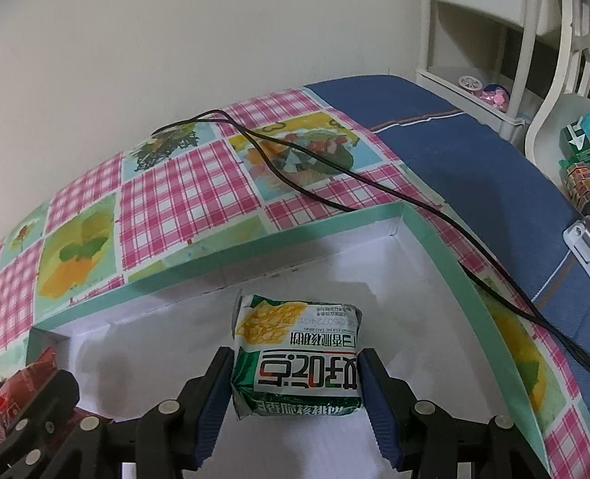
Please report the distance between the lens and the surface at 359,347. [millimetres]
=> It's about 141mm away.
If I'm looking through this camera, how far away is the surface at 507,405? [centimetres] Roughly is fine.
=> It's about 9cm away.
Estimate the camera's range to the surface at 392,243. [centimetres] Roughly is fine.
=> Roughly 18cm.
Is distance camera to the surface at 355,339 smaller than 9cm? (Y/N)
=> N
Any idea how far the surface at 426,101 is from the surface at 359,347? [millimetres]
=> Roughly 358mm.
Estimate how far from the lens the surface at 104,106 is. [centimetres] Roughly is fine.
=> Estimated at 28cm.
